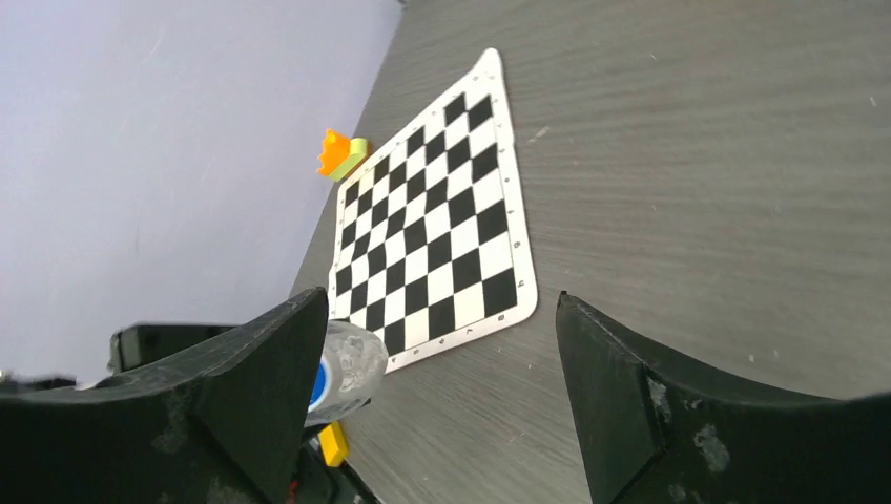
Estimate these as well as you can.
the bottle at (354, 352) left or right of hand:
Left
